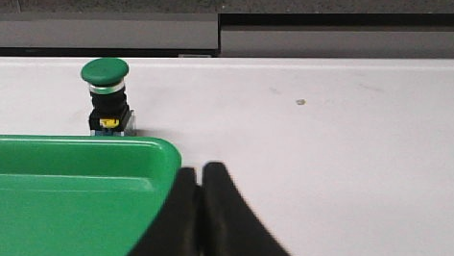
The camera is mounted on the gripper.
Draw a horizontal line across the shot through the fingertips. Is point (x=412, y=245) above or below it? below
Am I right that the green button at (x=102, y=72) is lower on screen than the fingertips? no
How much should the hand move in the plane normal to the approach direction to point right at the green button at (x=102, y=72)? 80 mm left; 61 mm down
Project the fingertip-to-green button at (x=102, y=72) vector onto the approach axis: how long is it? 252 mm
